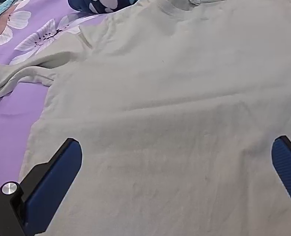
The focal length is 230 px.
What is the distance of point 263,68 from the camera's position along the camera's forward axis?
0.813ft

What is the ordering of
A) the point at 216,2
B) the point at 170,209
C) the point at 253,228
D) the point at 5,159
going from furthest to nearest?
the point at 216,2 > the point at 5,159 > the point at 170,209 > the point at 253,228

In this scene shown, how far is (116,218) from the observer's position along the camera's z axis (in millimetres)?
171

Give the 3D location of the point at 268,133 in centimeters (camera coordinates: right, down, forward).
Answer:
(11.3, 1.9, 19.0)

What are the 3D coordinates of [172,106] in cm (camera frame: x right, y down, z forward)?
(2.8, -1.2, 23.6)

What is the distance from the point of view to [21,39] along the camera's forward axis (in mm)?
521

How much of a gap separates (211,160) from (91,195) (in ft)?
0.353

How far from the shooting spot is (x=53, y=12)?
59.1 cm

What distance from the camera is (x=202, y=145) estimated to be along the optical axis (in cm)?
20.0

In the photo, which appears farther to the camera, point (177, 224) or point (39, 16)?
point (39, 16)

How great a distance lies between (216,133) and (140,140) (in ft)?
0.234

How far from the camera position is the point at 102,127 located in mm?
236

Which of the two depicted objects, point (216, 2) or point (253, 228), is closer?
point (253, 228)

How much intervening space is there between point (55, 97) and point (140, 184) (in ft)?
0.539

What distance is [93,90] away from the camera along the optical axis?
27.9 centimetres

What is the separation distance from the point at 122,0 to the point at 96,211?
0.444 metres

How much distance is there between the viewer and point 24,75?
13.79 inches

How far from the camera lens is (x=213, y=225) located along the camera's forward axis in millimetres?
152

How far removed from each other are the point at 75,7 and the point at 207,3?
0.374 m

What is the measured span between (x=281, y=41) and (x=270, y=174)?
0.697ft

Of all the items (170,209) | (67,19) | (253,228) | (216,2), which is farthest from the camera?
(67,19)

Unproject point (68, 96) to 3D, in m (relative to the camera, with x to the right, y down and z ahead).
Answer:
(-0.098, -0.024, 0.279)

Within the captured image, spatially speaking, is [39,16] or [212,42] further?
[39,16]
